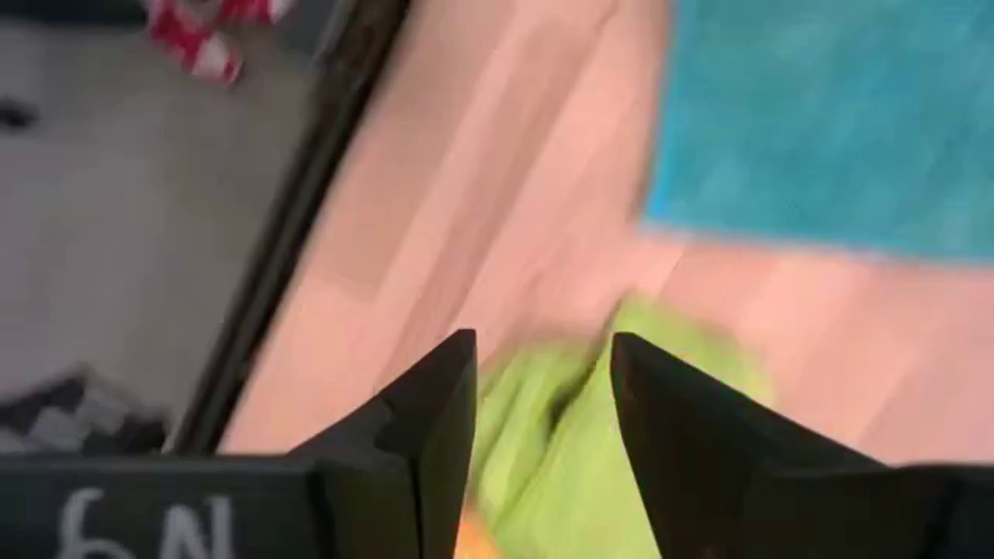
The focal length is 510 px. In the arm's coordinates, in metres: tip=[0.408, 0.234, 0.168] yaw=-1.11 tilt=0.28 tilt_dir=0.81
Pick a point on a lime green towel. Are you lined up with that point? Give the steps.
Lime green towel: pixel (590, 451)
Spot straight below the gripper: (550, 283)
Gap right in the picture ~ 0.023 m
Gap up in the picture ~ -0.088 m
Picture right, in the arm's axes = (cos(yaw), sin(yaw)) = (cos(-1.11), sin(-1.11)) = (0.445, -0.896)
Picture up, in the arm's axes = (-sin(yaw), cos(yaw)) = (0.896, 0.445)
Move = gap right * picture right + gap up * picture up = 0.023 * (0.445, -0.896) + (-0.088) * (0.896, 0.445) = (-0.069, -0.060) m
New position = tip + move = (0.408, 0.234) + (-0.069, -0.060) = (0.339, 0.174) m
Length of the move = sqrt((-0.069)**2 + (-0.060)**2) = 0.091 m
Lined up (within 0.02 m)? 0.091 >= 0.02, so no
